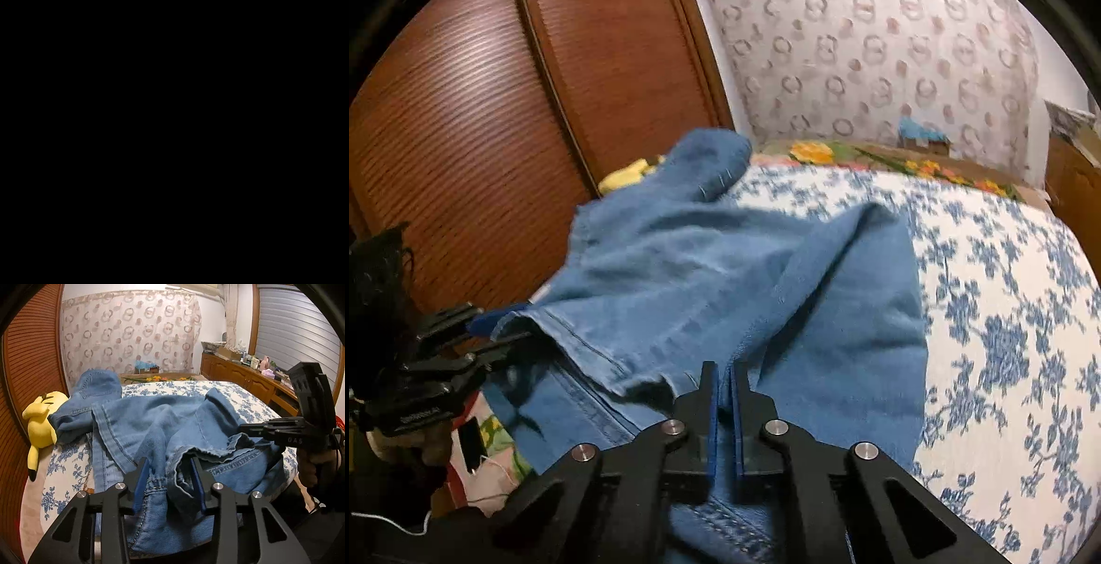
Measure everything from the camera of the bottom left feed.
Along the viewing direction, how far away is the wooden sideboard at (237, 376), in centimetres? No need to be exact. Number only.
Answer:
144
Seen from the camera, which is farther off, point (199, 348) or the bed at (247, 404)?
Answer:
point (199, 348)
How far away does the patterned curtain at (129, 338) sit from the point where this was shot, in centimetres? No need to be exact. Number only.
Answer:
152
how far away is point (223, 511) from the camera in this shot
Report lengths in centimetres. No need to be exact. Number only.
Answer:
5
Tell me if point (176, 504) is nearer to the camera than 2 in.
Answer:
No
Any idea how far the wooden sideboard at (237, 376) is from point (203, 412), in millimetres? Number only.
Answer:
1593
